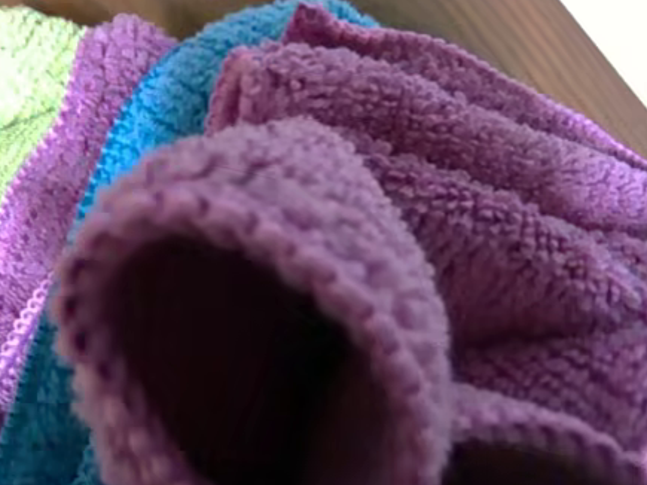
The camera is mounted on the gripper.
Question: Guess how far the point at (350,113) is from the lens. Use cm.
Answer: 6.7

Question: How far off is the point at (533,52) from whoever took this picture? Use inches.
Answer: 9.8

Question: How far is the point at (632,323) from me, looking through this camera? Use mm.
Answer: 65

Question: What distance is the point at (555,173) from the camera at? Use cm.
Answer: 7.2

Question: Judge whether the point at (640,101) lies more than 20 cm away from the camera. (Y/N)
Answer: Y

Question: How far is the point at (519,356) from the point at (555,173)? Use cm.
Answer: 2.7

